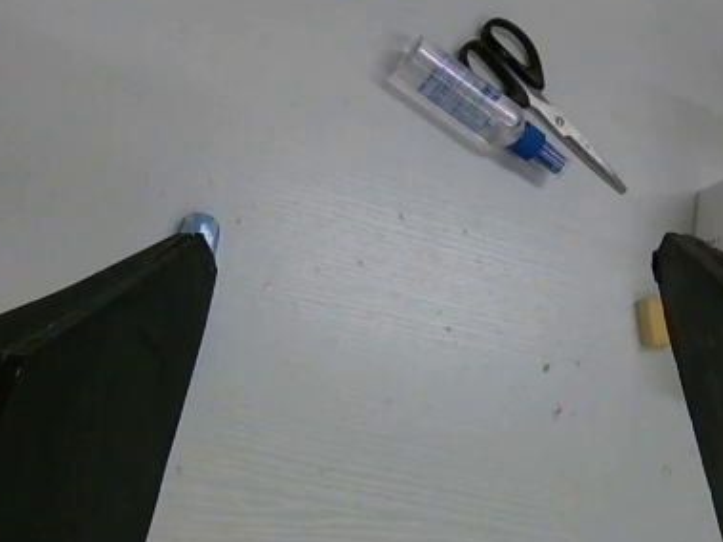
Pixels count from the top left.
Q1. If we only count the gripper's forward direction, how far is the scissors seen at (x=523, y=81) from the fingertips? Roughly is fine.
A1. 30 cm

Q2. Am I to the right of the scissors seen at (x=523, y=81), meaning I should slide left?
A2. No

